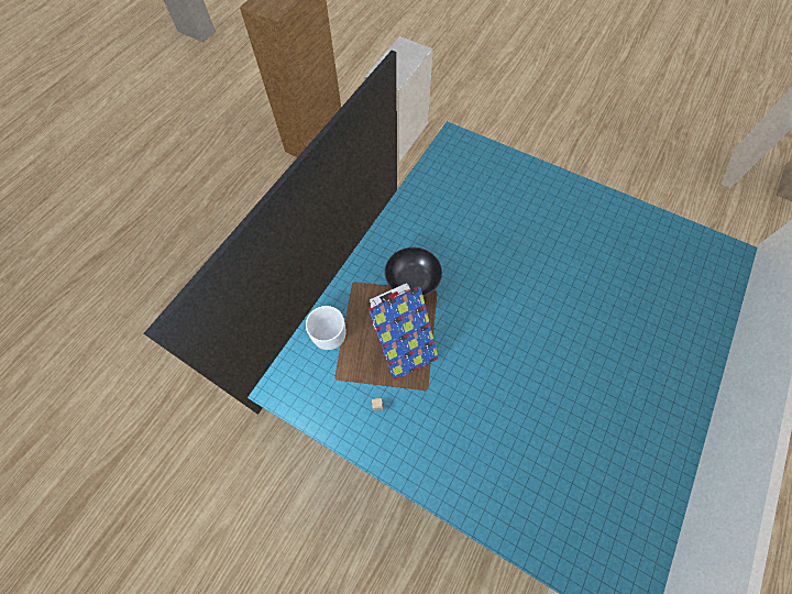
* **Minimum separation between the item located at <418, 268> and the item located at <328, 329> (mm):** 163
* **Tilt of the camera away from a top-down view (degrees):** 26
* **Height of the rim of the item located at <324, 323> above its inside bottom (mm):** 77
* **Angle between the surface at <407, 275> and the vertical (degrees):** 88
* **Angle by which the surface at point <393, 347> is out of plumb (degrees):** 30
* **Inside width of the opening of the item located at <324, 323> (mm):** 98
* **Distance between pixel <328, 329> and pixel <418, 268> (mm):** 330
